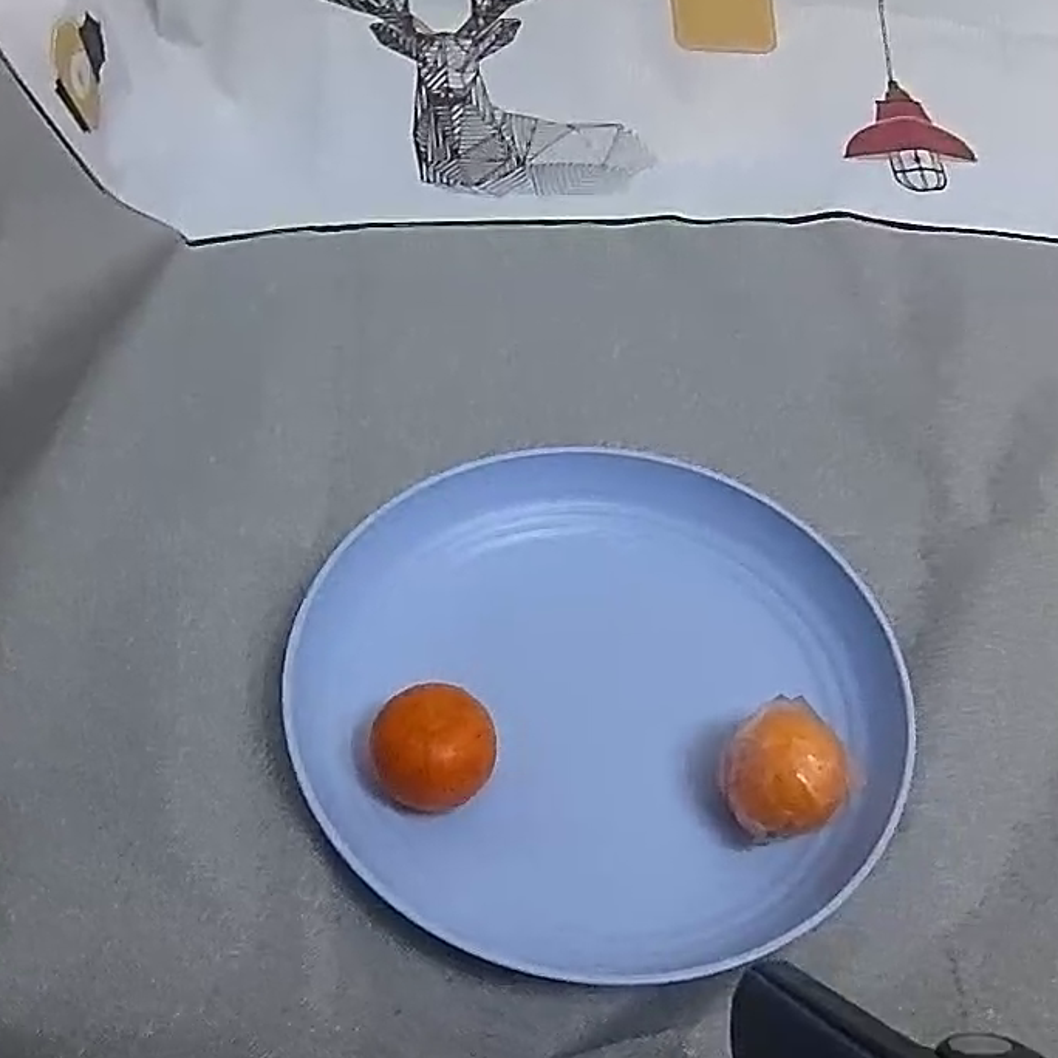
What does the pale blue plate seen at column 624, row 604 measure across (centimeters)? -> 20.3 centimeters.
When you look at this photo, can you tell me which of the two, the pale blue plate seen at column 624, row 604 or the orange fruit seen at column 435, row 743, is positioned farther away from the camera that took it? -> The pale blue plate.
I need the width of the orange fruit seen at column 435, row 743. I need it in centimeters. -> 3.8 centimeters.
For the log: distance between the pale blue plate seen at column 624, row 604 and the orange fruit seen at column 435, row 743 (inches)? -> 3.9 inches.
